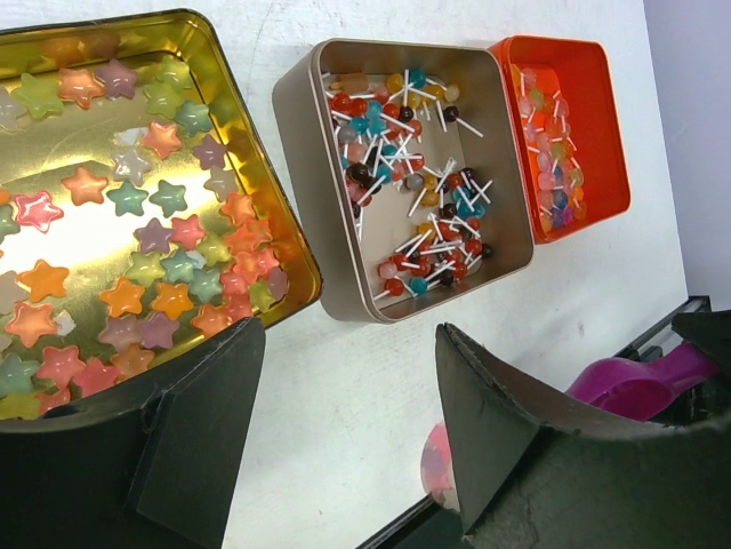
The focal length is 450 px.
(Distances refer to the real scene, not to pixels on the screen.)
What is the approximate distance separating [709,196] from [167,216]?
2.675 feet

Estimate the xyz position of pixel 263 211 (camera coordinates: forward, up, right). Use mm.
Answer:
(285, 44, -63)

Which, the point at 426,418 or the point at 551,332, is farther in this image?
the point at 551,332

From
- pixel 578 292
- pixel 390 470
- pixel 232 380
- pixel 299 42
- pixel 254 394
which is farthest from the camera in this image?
pixel 578 292

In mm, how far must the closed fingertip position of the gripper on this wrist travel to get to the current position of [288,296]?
153

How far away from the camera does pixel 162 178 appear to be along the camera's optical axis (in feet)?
0.85

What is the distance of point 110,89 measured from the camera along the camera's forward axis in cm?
24.6

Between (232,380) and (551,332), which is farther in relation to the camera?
(551,332)

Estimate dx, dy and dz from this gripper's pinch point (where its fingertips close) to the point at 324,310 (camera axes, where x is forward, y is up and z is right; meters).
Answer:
(0.179, -0.005, -0.023)

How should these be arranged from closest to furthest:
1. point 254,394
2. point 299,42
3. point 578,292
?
point 254,394
point 299,42
point 578,292

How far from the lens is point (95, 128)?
242mm

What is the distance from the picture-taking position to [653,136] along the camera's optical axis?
2.205 ft

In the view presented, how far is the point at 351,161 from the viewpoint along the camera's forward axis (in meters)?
0.34

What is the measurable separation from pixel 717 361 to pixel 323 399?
272mm

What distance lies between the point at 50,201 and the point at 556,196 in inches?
18.02

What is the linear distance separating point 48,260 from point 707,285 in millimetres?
912

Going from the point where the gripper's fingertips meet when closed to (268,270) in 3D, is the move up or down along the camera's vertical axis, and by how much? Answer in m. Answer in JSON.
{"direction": "up", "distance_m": 0.023}

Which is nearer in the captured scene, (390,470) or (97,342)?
(97,342)

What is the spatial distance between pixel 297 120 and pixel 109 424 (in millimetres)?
259

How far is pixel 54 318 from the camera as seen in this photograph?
22.7cm

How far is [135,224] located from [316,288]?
0.11 meters

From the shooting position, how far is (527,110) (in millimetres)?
469

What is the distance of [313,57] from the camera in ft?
0.88

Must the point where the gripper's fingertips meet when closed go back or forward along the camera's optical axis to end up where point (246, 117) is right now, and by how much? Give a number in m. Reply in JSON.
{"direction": "forward", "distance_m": 0.099}

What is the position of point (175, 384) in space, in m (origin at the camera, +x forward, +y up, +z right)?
(0.089, -0.021, -0.037)

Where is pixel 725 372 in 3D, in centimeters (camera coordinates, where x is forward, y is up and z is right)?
(29.7, -6.2, 24.3)

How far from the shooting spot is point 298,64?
0.28 metres
